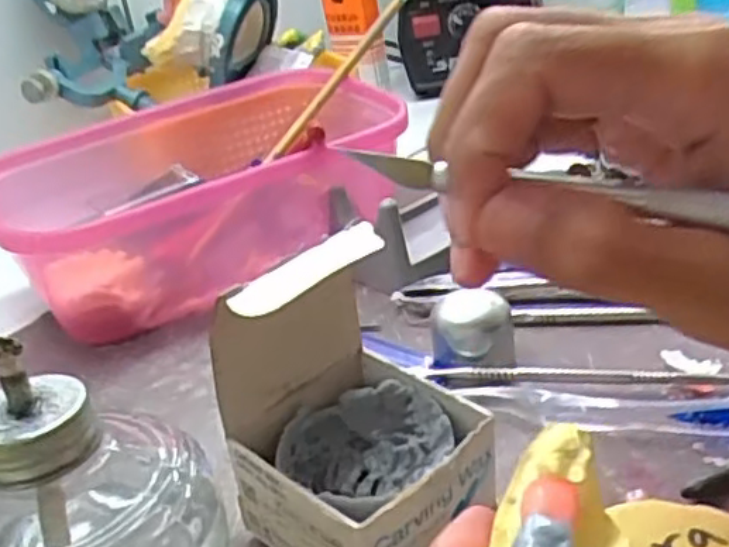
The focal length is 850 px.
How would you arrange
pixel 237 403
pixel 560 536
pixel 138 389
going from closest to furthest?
pixel 560 536, pixel 237 403, pixel 138 389

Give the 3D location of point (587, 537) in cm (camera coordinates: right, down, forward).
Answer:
(4.0, 4.8, 15.1)

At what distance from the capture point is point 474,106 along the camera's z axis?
7.00 inches

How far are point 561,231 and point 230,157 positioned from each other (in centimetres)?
33.7

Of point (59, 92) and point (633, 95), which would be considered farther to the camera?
point (59, 92)

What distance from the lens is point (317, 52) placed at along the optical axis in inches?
20.42

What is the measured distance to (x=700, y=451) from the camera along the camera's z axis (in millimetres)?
259

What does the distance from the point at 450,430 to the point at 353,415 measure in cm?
3.4

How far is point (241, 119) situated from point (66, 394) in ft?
0.928

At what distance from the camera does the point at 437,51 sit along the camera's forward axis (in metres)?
0.633

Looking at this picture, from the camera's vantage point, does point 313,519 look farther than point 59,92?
No

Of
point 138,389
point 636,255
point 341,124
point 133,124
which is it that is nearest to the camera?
point 636,255

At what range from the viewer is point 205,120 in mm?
464

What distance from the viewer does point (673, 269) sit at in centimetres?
17.0

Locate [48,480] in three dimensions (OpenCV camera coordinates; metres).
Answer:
(-0.075, 0.049, 0.209)

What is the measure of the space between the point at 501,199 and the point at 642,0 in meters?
0.799

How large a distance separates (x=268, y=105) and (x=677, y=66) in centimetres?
33.2

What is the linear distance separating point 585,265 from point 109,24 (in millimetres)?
441

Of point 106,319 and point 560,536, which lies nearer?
point 560,536

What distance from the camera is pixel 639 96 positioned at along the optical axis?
0.173 meters

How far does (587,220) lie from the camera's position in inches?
6.81

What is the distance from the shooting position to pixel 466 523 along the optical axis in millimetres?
166

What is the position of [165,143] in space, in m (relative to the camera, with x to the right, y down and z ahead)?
(-0.104, -0.069, 0.454)
